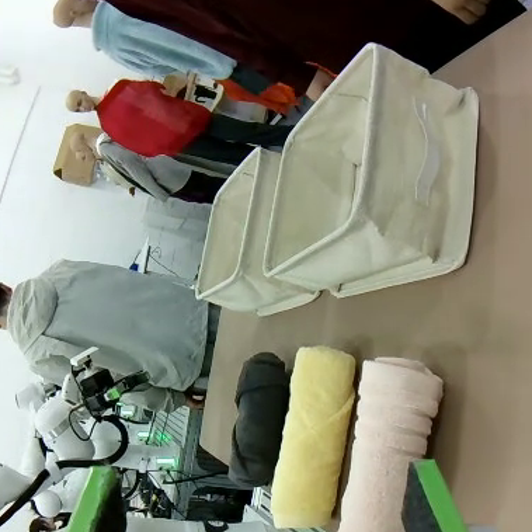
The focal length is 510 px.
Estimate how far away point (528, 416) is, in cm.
37.2
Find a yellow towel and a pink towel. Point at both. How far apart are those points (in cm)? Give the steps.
Yellow towel: pixel (317, 423), depth ≈ 58.9 cm
Pink towel: pixel (402, 392), depth ≈ 44.8 cm
Difference across the image ≈ 8.1 cm
Depth difference = 58.9 − 44.8 = 14.1 cm
Total distance = √(difference across the image² + depth difference²) = √(8.1² + 14.1²) = 16.3 cm
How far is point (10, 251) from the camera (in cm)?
445.3
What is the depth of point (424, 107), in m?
0.47
